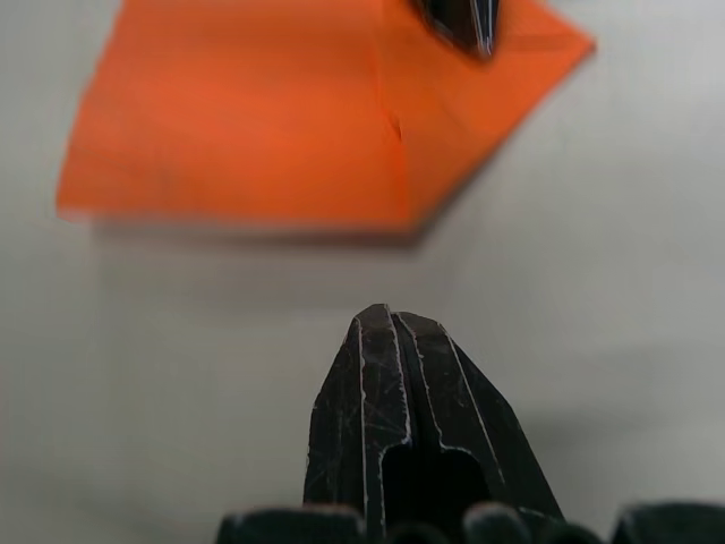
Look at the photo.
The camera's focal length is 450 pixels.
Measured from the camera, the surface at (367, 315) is 0.079 m away.
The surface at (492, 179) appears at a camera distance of 0.130 m.
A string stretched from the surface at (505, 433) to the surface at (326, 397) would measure 0.026 m.
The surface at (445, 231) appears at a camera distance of 0.121 m.
